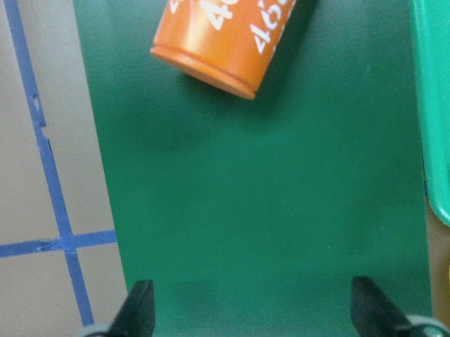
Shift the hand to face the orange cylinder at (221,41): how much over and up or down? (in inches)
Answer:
0.5 inches to the left; 4.3 inches up.
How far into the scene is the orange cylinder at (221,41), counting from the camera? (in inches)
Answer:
About 4.7 inches.
